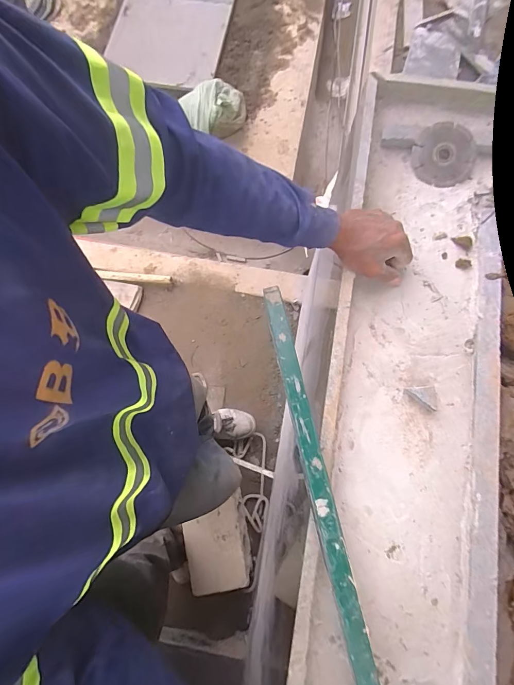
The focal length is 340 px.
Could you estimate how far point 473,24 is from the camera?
1657 millimetres

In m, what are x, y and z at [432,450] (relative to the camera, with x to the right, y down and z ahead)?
(0.236, 0.145, 0.459)

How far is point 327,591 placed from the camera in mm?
424

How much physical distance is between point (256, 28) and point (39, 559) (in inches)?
96.30

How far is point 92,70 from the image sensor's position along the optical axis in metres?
0.24

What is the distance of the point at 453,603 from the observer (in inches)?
16.27

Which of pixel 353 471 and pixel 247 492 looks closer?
pixel 353 471

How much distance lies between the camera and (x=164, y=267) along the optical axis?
1521mm

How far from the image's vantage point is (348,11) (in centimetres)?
205.1

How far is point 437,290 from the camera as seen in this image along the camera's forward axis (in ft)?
1.68

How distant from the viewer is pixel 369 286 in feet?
1.67

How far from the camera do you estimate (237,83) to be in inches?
72.00

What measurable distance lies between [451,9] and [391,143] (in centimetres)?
196.3

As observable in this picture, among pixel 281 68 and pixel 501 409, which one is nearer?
pixel 501 409

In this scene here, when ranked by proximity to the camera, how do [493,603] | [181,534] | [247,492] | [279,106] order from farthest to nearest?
[279,106] > [247,492] > [181,534] > [493,603]

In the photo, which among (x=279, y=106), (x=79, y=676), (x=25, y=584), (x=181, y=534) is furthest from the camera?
(x=279, y=106)

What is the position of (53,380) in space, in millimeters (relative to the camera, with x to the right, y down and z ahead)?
(-123, 23, 206)

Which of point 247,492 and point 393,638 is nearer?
point 393,638

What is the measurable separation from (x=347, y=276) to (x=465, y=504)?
33.6 centimetres

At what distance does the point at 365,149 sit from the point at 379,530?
55.3 centimetres

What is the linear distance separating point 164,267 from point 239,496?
3.273ft

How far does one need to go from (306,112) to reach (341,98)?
34.9cm

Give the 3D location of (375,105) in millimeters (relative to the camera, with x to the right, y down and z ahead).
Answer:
(199, -397, 573)
